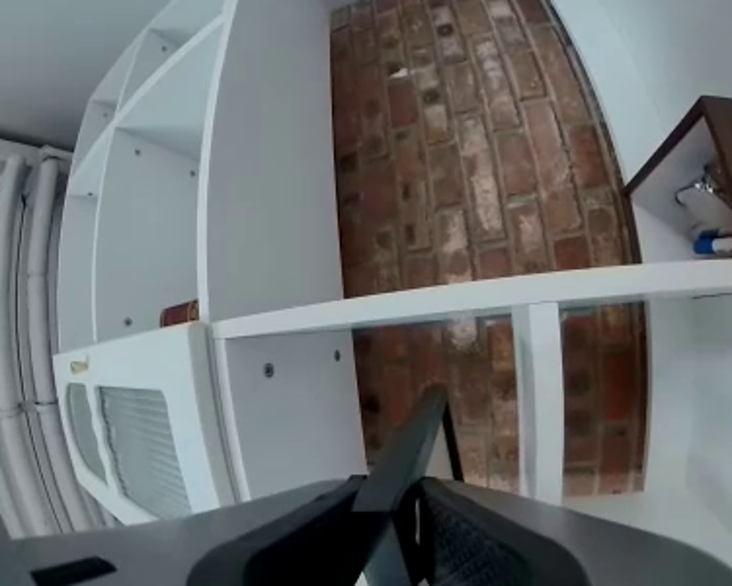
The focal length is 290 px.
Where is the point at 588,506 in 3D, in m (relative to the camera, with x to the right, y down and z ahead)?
(0.277, 0.263, 0.249)

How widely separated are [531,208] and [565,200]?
0.176ft

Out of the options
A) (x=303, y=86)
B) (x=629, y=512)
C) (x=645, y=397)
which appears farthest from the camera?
(x=303, y=86)

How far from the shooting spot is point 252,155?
12.39 inches

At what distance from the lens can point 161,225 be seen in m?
0.503

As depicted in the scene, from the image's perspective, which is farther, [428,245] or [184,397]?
[428,245]

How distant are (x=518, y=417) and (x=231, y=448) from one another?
39.6 centimetres

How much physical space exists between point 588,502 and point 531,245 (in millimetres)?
373

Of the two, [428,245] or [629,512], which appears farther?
[428,245]

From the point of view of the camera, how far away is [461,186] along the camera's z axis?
45.8cm

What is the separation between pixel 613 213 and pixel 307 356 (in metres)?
0.480

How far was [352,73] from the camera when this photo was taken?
0.564 m

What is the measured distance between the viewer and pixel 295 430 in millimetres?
287

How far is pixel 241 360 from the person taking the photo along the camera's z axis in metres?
0.243

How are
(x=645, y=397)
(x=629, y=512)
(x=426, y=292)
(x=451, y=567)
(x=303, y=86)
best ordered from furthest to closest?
(x=303, y=86)
(x=645, y=397)
(x=629, y=512)
(x=426, y=292)
(x=451, y=567)

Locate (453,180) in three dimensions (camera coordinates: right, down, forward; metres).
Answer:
(0.141, -0.188, 0.463)

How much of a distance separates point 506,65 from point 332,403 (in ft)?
2.070

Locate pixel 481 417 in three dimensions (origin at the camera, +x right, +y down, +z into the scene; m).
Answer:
(0.181, 0.194, 0.415)

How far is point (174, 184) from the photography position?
53.6 cm

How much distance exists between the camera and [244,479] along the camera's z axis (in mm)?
218

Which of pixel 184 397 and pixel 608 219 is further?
pixel 608 219

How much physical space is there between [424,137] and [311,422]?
19.12 inches

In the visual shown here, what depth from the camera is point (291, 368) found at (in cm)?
30.2
